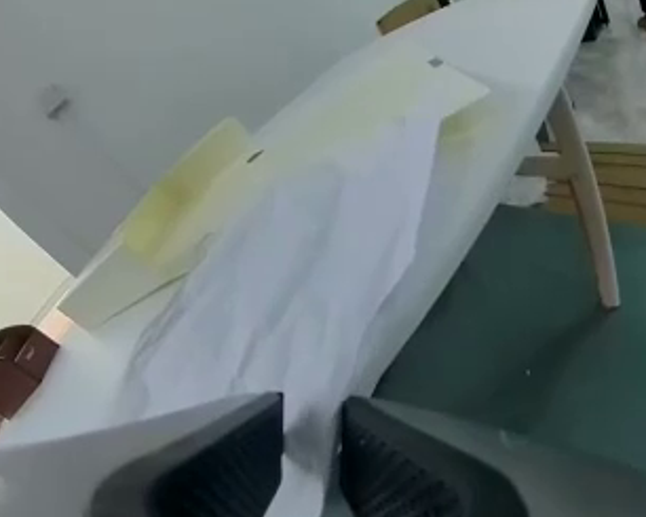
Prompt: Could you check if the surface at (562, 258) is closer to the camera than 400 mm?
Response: Nope

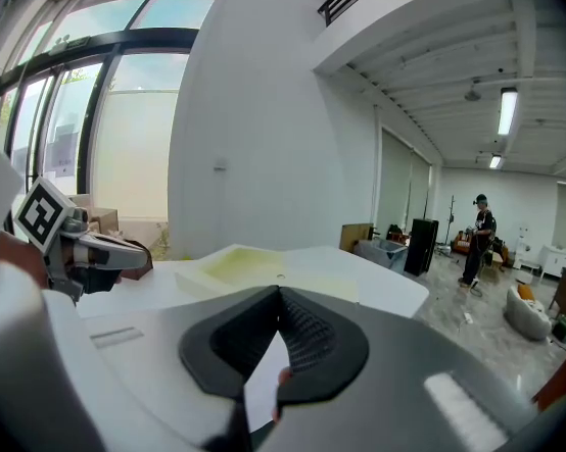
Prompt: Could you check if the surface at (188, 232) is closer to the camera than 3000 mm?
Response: Yep

